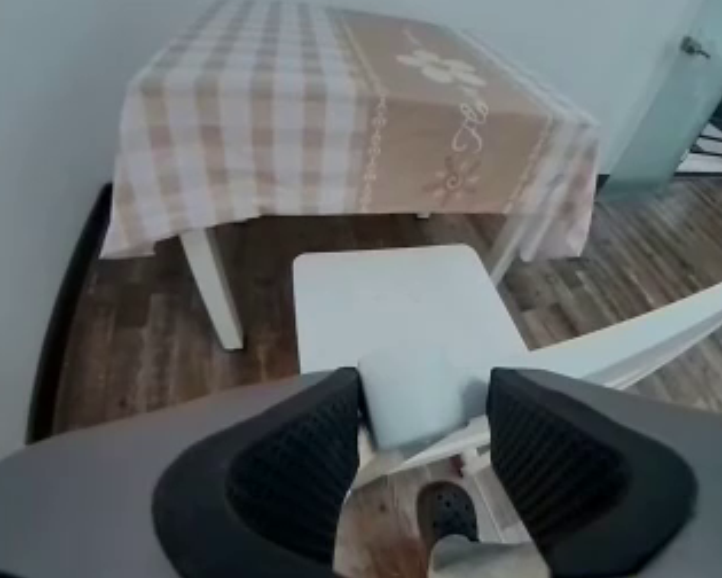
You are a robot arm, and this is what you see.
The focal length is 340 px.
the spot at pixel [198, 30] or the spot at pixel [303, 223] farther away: the spot at pixel [303, 223]
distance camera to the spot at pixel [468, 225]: 1.4 meters
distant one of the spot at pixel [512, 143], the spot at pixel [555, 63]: the spot at pixel [555, 63]
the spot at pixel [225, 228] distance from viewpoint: 1.2 meters
